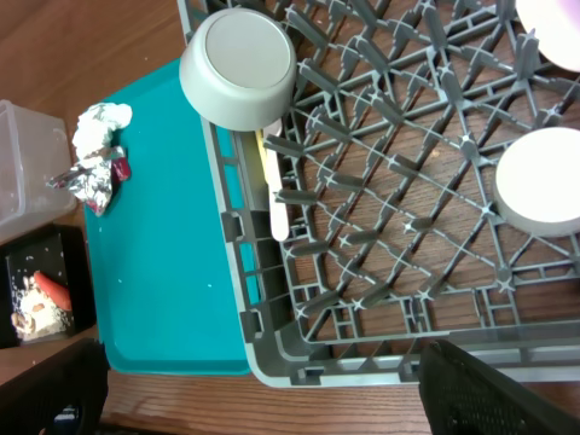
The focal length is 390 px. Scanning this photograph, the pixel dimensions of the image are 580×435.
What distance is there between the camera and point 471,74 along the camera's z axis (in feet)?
1.153

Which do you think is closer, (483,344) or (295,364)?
(483,344)

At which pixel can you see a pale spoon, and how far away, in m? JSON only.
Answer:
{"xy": [272, 195], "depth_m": 0.412}

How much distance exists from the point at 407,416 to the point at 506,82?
31.8cm

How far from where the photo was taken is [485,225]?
35.4cm

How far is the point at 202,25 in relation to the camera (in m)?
0.349

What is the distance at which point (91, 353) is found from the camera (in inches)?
3.31

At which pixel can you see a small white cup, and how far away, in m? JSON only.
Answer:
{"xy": [555, 181], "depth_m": 0.242}

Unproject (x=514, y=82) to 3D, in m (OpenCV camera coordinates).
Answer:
(0.186, -0.112, 0.338)

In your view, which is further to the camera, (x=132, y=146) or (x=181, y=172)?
(x=132, y=146)

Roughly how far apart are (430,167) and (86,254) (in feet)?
1.774

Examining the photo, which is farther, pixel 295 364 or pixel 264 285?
pixel 264 285

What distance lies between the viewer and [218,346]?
496mm

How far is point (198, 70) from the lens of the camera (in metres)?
0.345

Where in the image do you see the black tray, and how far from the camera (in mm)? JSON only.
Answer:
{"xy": [38, 290], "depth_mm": 676}

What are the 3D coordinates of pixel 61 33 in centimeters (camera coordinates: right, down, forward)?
(-40.4, -32.5, 65.7)

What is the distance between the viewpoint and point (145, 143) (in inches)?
21.91

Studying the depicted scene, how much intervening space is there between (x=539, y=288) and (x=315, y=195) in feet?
0.700

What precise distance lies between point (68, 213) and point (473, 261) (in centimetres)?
60.9

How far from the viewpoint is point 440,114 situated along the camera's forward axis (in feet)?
1.215
